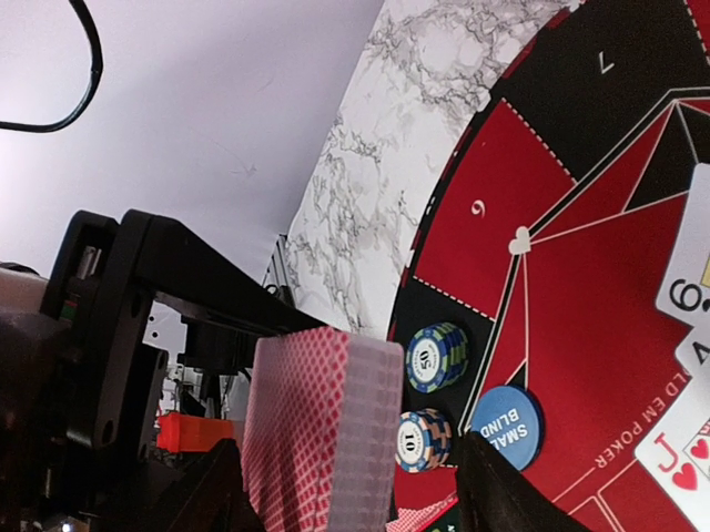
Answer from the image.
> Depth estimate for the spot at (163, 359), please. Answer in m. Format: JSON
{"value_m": 0.141}
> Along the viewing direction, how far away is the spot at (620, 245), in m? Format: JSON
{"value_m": 0.140}
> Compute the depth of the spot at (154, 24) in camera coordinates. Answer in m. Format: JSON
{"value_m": 0.395}
